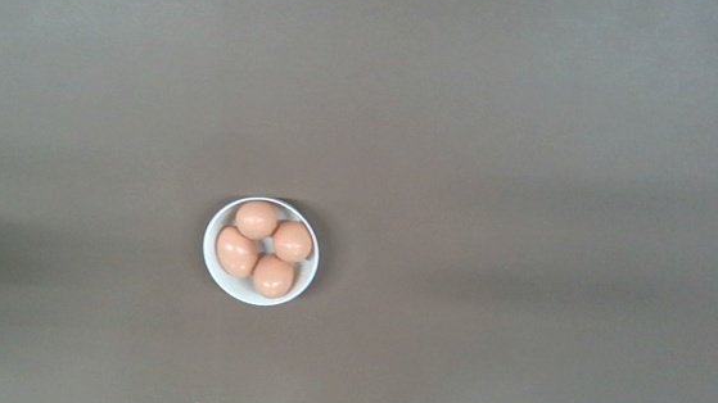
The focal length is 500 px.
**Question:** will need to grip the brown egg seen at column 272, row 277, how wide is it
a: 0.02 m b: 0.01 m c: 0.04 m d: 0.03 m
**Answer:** c

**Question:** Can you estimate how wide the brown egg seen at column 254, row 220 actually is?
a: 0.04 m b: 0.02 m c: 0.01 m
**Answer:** a

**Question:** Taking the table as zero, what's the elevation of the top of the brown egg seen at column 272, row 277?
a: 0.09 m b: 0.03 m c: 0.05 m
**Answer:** c

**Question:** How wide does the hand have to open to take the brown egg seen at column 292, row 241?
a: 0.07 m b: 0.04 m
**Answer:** b

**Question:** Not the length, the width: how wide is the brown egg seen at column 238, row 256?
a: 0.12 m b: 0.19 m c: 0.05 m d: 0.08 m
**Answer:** c

